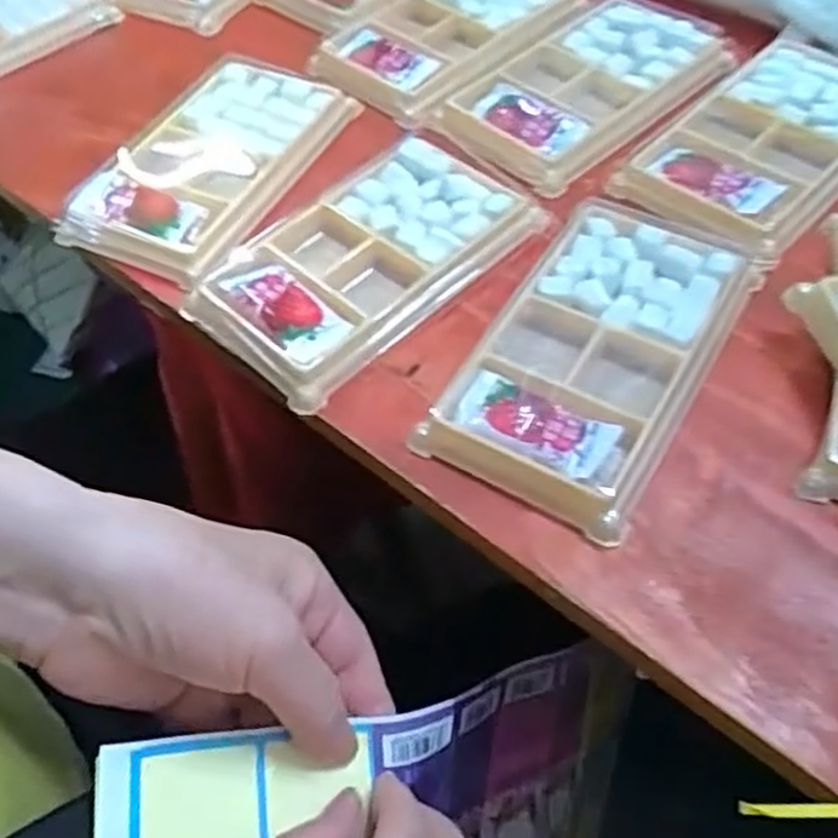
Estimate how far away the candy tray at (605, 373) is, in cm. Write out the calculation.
Endpoints: (655, 220), (512, 495)
Real size ≈ 11.5 cm
Apparent size = √((655 − 512)² + (495 − 220)²) = 310 px
Focal length ≈ 840 px
Depth = focal length × real size / apparent size = 840 × 11.5 / 310 = 31.2 cm
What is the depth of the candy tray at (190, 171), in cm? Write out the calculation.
Endpoints: (57, 240), (360, 106)
Real size ≈ 15.3 cm
Apparent size = √((360 − 57)² + (240 − 106)²) = 331 px
Depth = focal length × real size / apparent size = 840 × 15.3 / 331 = 38.8 cm
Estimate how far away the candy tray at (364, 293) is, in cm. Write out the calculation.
Endpoints: (242, 360), (477, 171)
Real size ≈ 12.4 cm
Apparent size = √((477 − 242)² + (360 − 171)²) = 302 px
Depth = focal length × real size / apparent size = 840 × 12.4 / 302 = 34.5 cm
